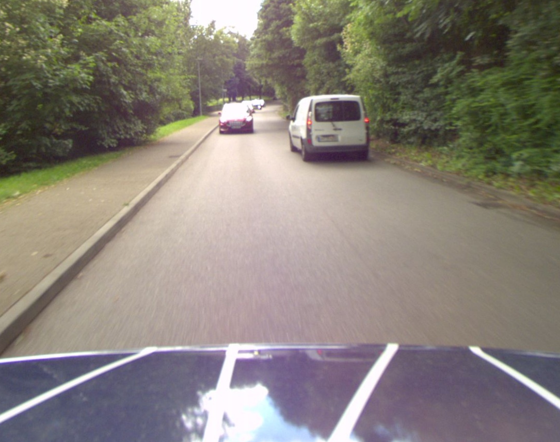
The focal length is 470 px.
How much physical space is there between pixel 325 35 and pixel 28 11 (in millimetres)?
13490

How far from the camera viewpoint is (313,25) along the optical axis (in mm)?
19566

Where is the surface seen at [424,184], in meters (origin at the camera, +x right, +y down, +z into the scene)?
(2.78, -0.76, 9.65)

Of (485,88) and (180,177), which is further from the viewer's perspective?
(180,177)

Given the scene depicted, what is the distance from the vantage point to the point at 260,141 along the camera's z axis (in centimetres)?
2033

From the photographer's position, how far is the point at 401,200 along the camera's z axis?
8.24m

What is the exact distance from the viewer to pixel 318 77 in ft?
67.4

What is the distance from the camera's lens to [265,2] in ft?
93.4

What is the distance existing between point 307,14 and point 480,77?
446 inches

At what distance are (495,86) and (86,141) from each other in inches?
504

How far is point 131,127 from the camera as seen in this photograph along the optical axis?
612 inches

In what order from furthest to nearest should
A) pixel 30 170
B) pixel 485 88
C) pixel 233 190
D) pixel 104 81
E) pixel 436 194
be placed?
pixel 104 81
pixel 30 170
pixel 233 190
pixel 436 194
pixel 485 88

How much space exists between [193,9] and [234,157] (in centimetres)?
3580

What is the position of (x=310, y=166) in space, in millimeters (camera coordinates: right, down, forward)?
(692, -1359, 11819)

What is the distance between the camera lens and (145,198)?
809cm

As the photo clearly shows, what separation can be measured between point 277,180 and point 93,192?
385 cm

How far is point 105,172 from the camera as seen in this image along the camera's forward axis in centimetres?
1128

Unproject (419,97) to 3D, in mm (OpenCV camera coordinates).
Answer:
(3376, -3007, 11526)

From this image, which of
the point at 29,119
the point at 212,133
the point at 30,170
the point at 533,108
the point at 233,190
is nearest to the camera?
the point at 533,108

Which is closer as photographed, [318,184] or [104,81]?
[318,184]

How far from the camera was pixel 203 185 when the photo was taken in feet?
33.2

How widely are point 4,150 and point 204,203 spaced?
5.90 m

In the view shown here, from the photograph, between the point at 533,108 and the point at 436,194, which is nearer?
the point at 533,108
